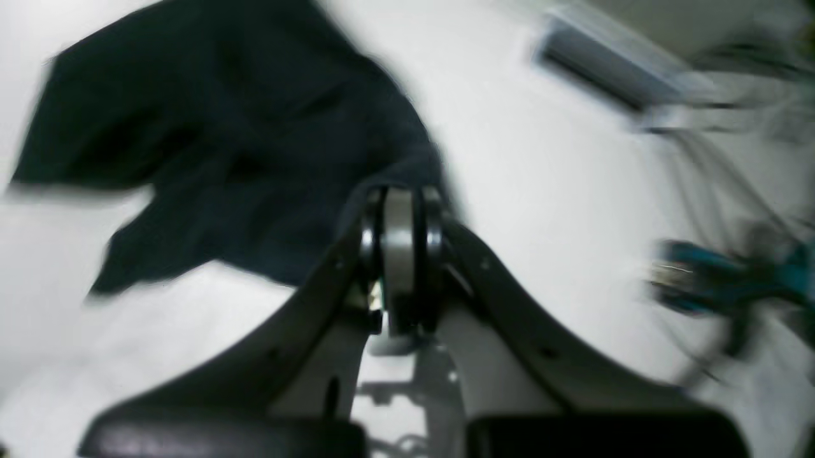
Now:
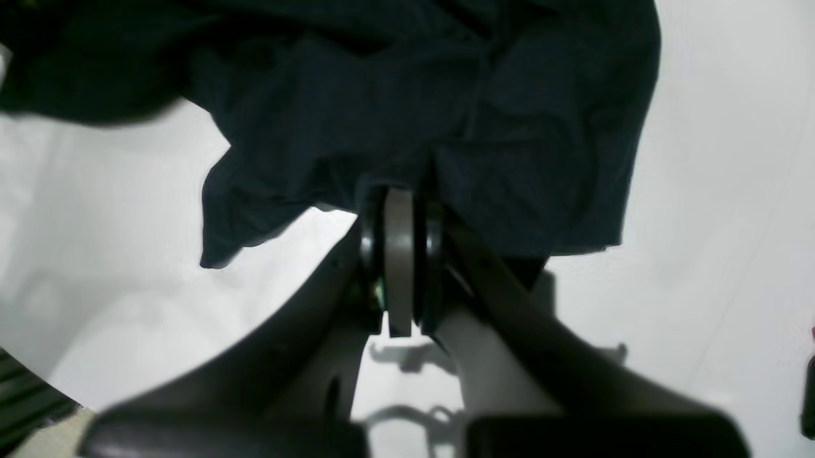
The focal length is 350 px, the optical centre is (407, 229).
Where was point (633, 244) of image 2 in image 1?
hidden
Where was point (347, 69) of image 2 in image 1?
[234, 209]
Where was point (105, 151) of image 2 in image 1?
[22, 258]
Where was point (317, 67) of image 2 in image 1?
[211, 208]
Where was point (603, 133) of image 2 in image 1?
hidden
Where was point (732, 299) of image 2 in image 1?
hidden
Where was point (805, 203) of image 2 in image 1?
[535, 289]
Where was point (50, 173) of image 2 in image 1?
out of view
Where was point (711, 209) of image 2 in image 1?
hidden
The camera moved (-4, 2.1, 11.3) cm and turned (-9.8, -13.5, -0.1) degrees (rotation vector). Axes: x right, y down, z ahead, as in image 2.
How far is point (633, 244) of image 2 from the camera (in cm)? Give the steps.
In image 1: hidden, so can't triangulate
Estimated depth ~ 22.6 cm
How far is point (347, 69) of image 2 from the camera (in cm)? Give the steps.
In image 1: (234, 209)
Lens distortion: small
Without the rotation = (234, 209) rotated by (9.8, 13.5, 0.1) degrees = (325, 151)
Disparity in y = 151 - 69 = 82 px
Pixels from centre = 151 - 229 = -78 px
Depth = (focal length * move down - pixels from centre * move ahead) / disparity = (350 * 2.1 - (-78) * 11.3) / 82 = (735 - (-881.4)) / 82 = 1616.4 / 82 = 19.7 cm
